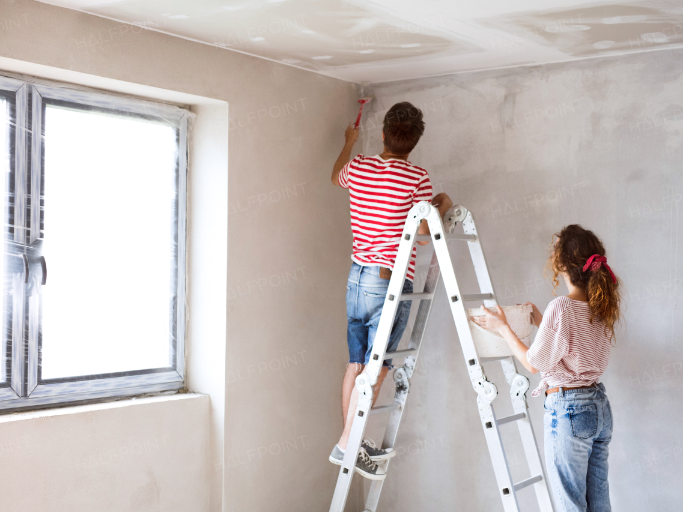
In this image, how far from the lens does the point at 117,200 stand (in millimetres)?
2775

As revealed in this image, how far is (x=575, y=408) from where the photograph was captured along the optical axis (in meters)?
2.18

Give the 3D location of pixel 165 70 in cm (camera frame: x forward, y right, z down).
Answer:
(264, -73, -77)

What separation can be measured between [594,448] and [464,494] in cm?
108

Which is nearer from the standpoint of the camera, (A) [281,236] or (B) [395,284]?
(B) [395,284]

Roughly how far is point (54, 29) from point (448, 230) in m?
1.76

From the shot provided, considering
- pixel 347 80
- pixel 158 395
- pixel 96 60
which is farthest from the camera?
pixel 347 80

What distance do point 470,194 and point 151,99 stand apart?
159 centimetres

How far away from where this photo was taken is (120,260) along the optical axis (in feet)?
9.13

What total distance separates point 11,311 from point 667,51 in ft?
9.47

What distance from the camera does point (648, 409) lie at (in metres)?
2.72

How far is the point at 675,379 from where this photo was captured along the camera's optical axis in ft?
8.73

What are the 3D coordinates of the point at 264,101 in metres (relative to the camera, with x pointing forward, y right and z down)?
(2.99, -0.37, -0.73)

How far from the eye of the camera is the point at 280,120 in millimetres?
3064

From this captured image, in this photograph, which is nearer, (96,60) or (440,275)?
(96,60)

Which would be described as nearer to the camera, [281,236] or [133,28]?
[133,28]

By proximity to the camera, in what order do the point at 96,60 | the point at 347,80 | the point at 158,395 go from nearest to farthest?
the point at 96,60 → the point at 158,395 → the point at 347,80

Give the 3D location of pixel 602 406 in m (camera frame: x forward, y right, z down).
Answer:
(2.21, 0.92, 0.53)

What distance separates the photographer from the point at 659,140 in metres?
2.70

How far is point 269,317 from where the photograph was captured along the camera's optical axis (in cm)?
305

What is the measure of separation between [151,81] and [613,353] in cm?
230

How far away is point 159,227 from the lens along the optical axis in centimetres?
292

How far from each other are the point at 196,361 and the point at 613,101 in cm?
223
